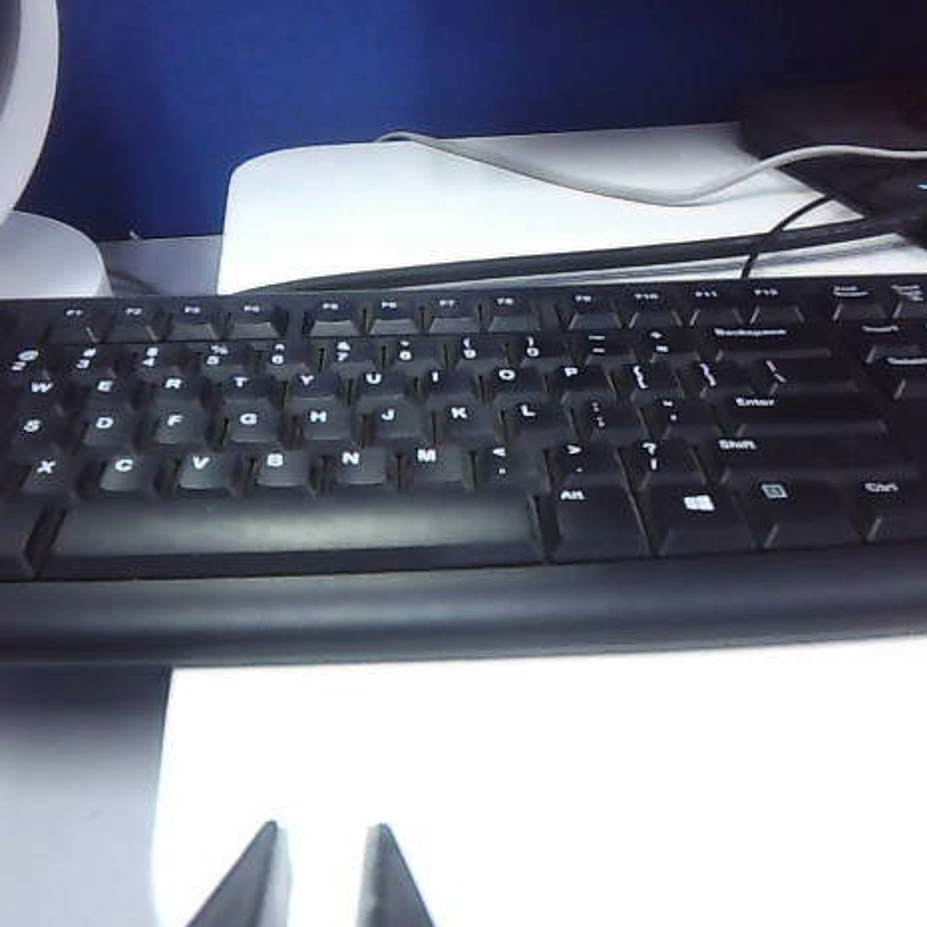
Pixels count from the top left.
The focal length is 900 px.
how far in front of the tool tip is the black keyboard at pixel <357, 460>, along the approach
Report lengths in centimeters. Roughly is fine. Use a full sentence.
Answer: In the pointing direction, the distance still to close between the jaws and the black keyboard at pixel <357, 460> is 12 centimeters.
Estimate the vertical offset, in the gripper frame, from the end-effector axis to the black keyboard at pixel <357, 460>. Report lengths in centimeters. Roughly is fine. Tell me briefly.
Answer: It's 2 centimeters down.
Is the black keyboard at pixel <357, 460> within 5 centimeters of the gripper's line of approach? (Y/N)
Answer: Y
